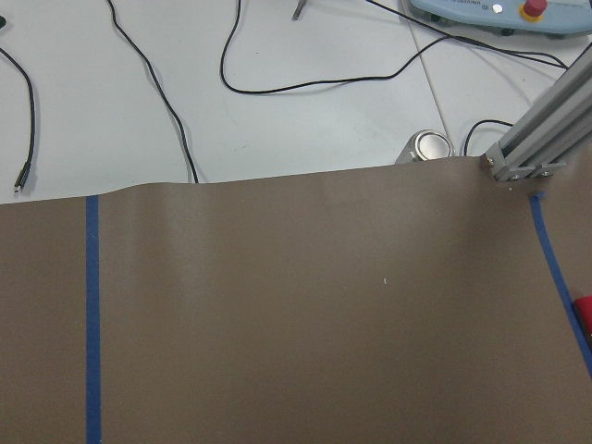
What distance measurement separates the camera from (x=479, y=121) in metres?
0.578

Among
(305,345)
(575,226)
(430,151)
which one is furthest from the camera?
(430,151)

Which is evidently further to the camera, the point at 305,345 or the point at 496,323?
the point at 496,323

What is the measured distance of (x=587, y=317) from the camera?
1.216ft

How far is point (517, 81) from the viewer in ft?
2.005

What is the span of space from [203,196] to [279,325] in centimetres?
13.0

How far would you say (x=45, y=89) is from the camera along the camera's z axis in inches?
20.63

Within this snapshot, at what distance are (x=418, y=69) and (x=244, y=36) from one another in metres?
0.246

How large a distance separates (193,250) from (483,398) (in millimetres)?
264

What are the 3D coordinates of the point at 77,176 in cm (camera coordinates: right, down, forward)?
(-24.8, -5.4, 48.7)

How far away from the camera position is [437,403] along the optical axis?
0.337 metres

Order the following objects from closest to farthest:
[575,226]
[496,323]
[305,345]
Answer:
[305,345] → [496,323] → [575,226]

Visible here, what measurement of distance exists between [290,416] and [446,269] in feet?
0.594

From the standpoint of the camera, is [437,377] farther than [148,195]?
No

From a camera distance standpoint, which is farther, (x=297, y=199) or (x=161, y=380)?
(x=297, y=199)

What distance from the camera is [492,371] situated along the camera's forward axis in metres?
0.351

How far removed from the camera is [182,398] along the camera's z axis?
0.319 metres

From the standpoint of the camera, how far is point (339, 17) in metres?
0.621

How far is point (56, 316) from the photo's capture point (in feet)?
1.084

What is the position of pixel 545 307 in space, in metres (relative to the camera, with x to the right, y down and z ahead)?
(0.219, 0.074, 0.376)

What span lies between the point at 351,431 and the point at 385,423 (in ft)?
0.088

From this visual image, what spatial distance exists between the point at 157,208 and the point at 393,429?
0.855ft

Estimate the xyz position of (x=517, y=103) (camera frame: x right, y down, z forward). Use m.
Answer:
(0.308, -0.168, 0.597)
